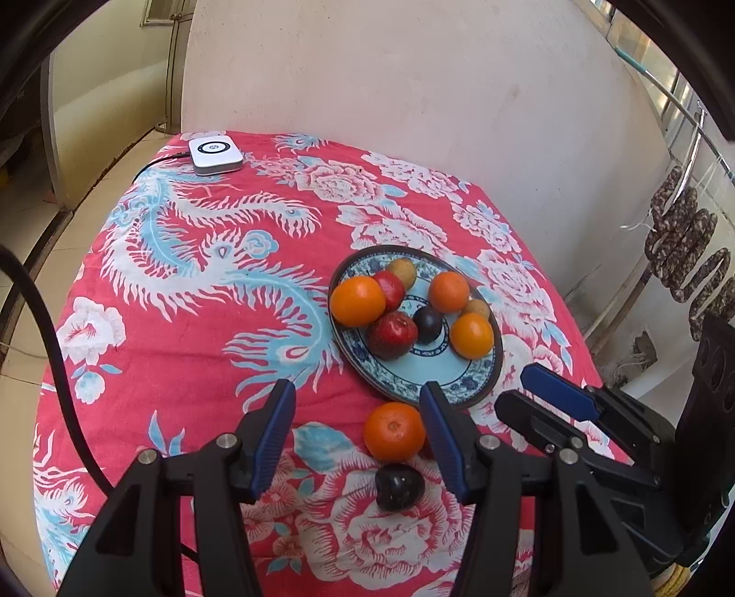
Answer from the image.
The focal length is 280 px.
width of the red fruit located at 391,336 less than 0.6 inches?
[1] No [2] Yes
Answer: [1]
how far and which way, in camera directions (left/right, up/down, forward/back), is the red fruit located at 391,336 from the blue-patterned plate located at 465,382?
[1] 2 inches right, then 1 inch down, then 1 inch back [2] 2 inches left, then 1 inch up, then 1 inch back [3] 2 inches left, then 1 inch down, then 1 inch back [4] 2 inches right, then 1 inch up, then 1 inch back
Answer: [2]
